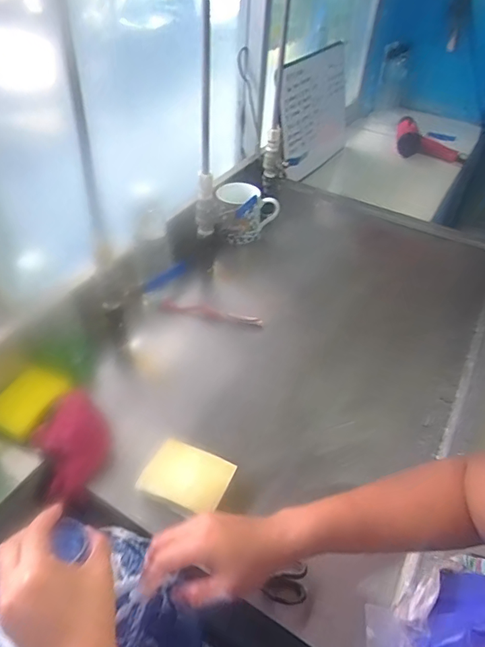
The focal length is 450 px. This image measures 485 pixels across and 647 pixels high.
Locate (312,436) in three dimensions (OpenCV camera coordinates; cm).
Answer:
(9.9, 16.0, 63.5)

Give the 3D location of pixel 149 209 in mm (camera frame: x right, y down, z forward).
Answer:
(-151, -186, 731)

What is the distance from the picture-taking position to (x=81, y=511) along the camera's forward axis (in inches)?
22.53

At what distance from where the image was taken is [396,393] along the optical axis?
0.691 meters

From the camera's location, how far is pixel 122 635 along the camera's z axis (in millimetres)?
400

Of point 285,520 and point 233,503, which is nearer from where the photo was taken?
point 285,520

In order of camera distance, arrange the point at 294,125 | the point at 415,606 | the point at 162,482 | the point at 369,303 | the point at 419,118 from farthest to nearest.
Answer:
the point at 419,118 → the point at 294,125 → the point at 369,303 → the point at 162,482 → the point at 415,606

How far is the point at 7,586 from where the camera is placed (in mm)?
336

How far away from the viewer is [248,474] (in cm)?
57.7

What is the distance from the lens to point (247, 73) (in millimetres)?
977

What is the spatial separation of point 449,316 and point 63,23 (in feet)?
6.266

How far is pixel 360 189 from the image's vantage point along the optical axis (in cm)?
154.1

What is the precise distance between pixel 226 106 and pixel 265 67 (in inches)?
4.72

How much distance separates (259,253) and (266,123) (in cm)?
30.7

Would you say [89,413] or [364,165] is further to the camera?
[364,165]

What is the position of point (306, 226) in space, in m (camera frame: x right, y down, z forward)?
(0.153, -0.232, 1.066)

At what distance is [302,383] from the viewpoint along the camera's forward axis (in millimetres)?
701

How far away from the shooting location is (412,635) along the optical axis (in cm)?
27.9

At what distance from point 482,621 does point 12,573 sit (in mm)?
325

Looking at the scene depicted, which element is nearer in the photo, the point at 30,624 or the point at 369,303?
the point at 30,624

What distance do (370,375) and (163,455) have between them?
13.92 inches

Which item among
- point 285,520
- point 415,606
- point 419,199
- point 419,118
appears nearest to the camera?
point 415,606

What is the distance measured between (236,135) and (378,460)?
807mm
